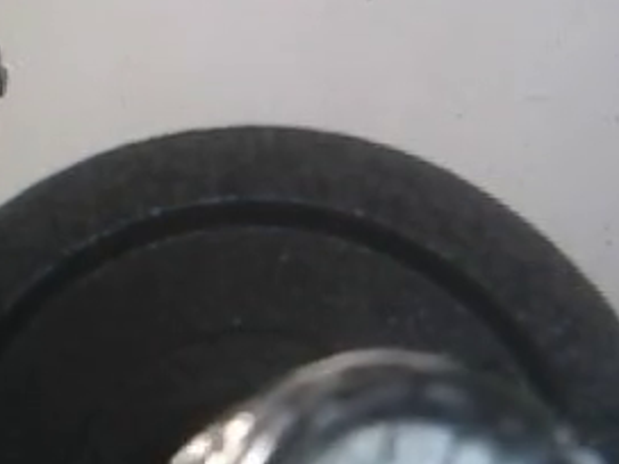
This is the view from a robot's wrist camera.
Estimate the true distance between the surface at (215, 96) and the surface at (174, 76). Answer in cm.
3.2 centimeters

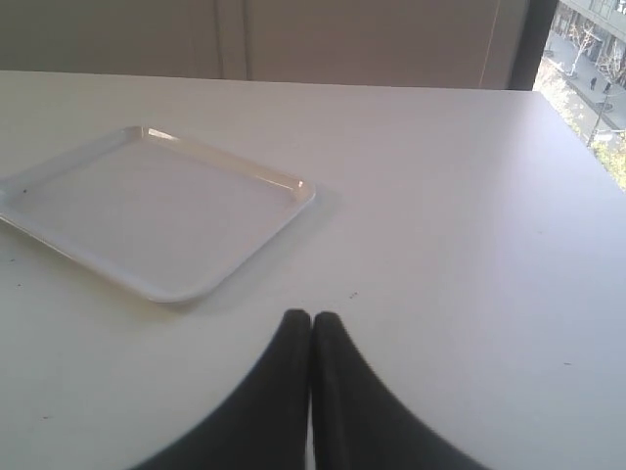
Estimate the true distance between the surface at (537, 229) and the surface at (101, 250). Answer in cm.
33.9 centimeters

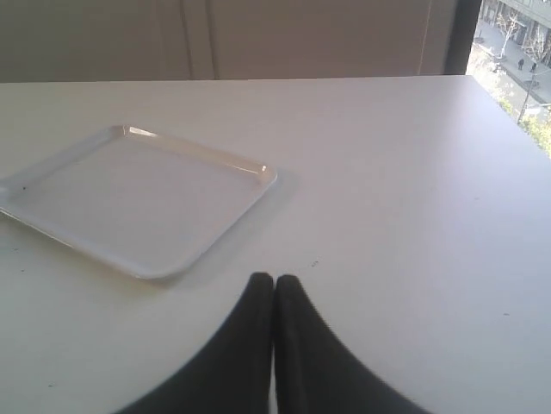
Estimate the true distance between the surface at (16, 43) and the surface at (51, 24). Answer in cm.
8.0 centimeters

